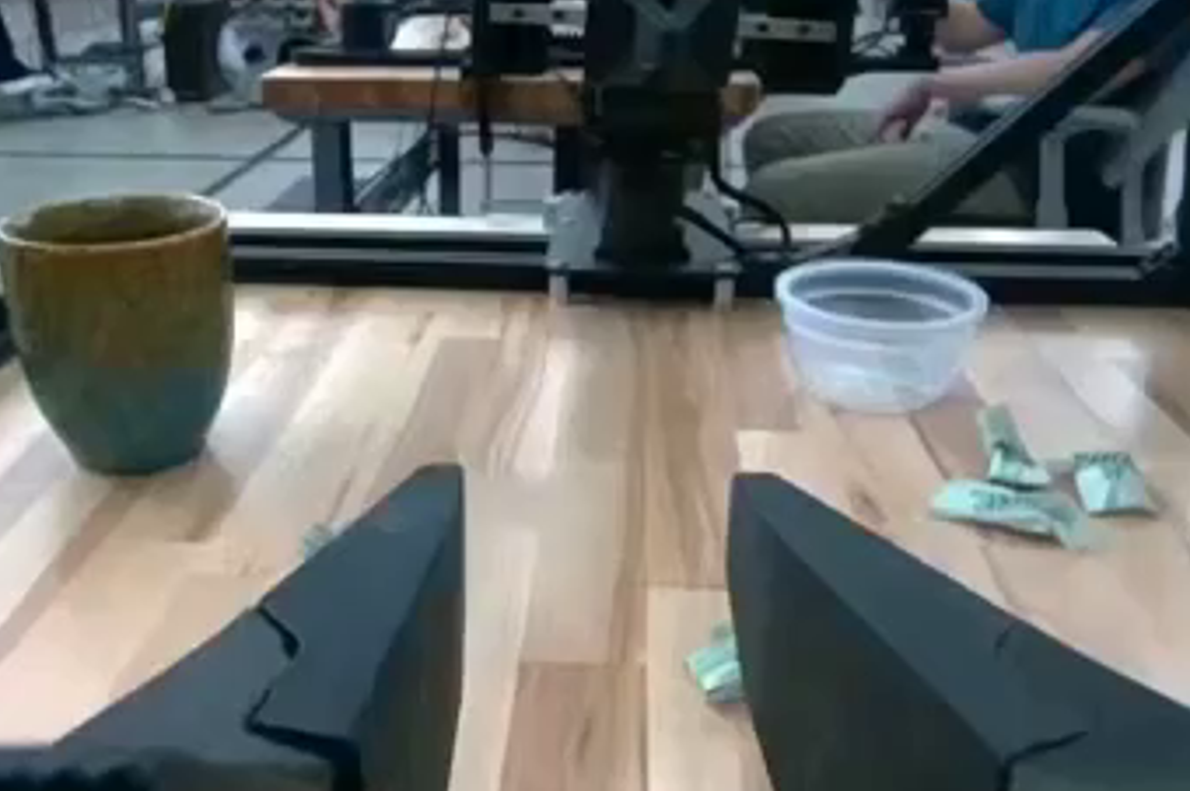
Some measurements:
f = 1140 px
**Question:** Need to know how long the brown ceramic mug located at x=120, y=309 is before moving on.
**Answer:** ~0.131 metres.

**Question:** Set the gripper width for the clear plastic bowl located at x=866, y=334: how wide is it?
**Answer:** ~0.088 metres.

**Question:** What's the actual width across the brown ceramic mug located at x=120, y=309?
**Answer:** ~0.092 metres.

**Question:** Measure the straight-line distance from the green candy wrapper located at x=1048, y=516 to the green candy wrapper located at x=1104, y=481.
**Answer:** ~0.045 metres.

